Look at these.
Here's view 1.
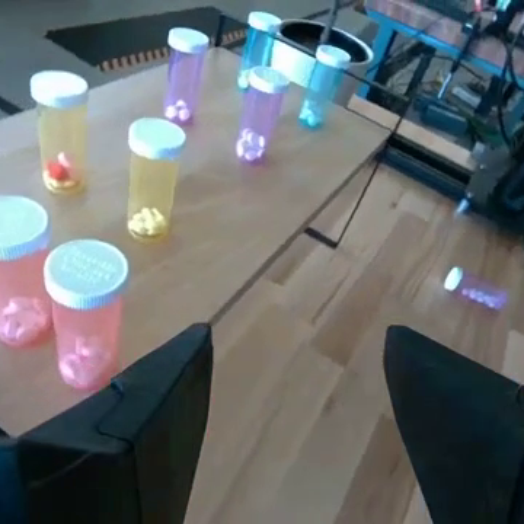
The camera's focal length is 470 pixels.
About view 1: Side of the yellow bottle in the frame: left.
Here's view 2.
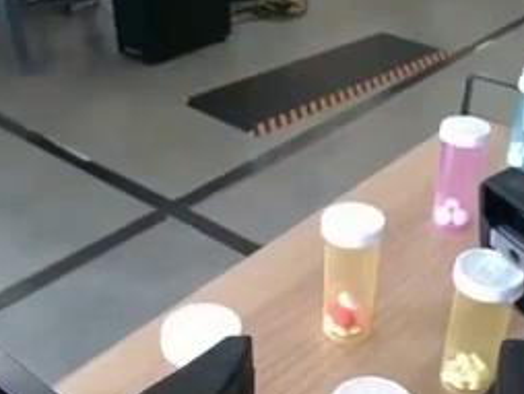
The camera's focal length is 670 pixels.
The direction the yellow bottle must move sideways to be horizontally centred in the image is left.
